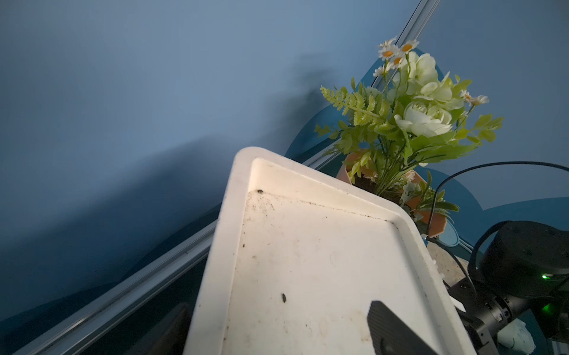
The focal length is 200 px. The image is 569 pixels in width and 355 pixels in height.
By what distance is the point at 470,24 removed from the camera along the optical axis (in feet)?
1.550

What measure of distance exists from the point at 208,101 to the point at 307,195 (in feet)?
0.495

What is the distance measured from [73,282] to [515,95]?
0.887 meters

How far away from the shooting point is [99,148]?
0.172 metres

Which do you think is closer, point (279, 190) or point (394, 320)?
point (394, 320)

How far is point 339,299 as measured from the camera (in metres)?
0.149

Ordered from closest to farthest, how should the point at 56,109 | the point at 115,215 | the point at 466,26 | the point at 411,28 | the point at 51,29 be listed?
the point at 51,29
the point at 56,109
the point at 115,215
the point at 466,26
the point at 411,28

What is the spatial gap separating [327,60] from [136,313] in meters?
0.479

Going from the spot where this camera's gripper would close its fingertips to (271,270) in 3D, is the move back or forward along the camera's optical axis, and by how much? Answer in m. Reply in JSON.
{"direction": "forward", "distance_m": 0.046}

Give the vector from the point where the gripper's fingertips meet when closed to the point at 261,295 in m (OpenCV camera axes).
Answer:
(-0.013, 0.015, 0.034)

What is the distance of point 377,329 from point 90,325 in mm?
312

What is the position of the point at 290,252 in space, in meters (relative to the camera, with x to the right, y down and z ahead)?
(0.007, 0.048, 0.156)

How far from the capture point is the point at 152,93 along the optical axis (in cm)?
17.7

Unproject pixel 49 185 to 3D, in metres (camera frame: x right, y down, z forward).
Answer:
(-0.188, -0.002, 0.161)

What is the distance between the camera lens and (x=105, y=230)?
22.4cm

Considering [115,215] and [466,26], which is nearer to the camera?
[115,215]

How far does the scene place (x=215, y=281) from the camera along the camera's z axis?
9.9cm

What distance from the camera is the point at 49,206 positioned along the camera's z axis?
16.9cm

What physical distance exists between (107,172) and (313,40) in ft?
1.012

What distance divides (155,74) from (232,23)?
0.283ft

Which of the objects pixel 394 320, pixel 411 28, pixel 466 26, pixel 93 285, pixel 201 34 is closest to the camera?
pixel 394 320

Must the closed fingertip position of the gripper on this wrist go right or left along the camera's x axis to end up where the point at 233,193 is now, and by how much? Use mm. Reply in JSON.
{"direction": "left", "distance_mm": 33}

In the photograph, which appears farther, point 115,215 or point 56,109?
point 115,215

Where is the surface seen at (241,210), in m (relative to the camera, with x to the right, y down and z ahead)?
(-0.027, 0.014, 0.132)

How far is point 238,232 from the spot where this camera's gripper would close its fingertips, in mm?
45

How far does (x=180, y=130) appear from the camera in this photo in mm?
222

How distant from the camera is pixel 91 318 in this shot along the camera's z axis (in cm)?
23.3
